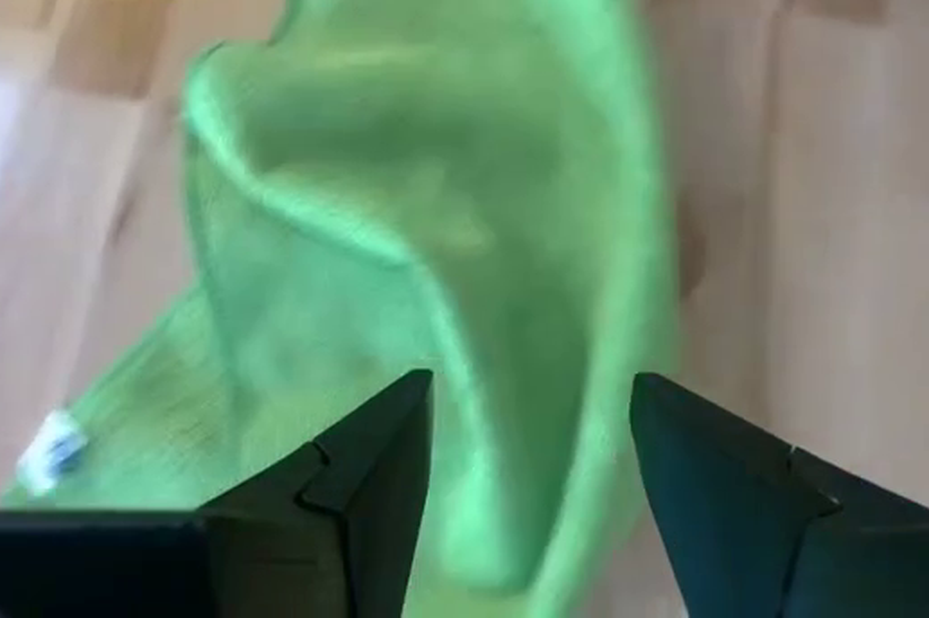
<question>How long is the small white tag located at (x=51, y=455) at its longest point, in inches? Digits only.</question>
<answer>1.0</answer>
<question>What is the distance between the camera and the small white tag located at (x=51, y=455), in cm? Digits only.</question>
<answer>18.8</answer>
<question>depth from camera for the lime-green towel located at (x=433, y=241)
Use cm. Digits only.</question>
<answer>18.3</answer>
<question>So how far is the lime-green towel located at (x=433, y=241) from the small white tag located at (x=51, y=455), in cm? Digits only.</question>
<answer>14.4</answer>
